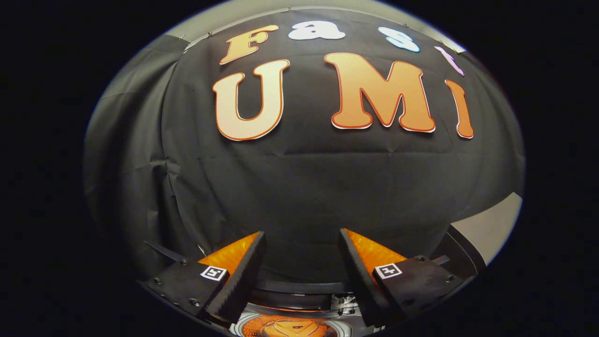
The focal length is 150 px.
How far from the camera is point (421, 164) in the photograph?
0.404 m

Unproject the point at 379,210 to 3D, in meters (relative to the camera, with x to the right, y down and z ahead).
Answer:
(0.257, 0.141, 0.465)

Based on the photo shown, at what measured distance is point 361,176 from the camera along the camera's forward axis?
450 mm

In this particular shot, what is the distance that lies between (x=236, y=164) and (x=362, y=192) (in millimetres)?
452

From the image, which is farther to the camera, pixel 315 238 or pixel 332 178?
pixel 315 238

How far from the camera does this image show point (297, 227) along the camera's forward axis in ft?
1.750

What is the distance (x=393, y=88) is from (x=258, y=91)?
1.512ft

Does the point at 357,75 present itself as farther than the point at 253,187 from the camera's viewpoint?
No

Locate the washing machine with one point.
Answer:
[289,323]

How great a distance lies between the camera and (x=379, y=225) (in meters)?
0.476

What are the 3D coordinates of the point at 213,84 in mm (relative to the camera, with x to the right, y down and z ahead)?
(-393, -447, 466)

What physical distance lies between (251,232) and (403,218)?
61.4 cm

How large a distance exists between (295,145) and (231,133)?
0.251 metres

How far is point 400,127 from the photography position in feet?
1.285

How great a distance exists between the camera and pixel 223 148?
0.519 meters

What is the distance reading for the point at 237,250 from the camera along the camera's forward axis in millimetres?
105

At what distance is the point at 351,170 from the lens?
0.451 m
